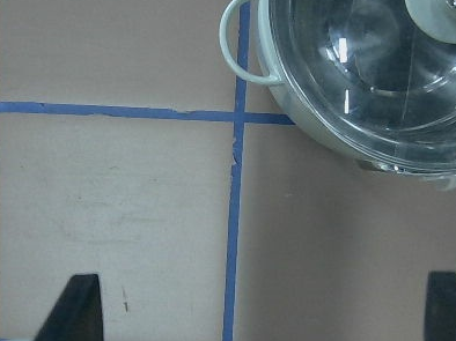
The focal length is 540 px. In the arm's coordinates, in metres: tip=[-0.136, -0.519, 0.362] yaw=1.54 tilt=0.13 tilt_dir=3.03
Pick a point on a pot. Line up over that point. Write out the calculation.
Pot: at (418, 2)
Going straight down, the gripper lands at: (240, 166)
Offset right in the image ≈ 0.107 m
Offset up in the image ≈ 0.119 m
Image right, in the arm's axes = (cos(yaw), sin(yaw)) = (cos(1.54), sin(1.54)) = (0.031, 1.000)
Image up, in the arm's axes = (-sin(yaw), cos(yaw)) = (-1.000, 0.031)
Move = offset right · image right + offset up · image up = 0.107 · (0.031, 1.000) + 0.119 · (-1.000, 0.031) = (-0.116, 0.111) m
New position = tip + move = (-0.136, -0.519) + (-0.116, 0.111) = (-0.252, -0.408) m
Length of the move = √((-0.116)² + 0.111²) = 0.161 m
Lined up before the move (within 0.02 m)? 0.161 ≥ 0.02, so no
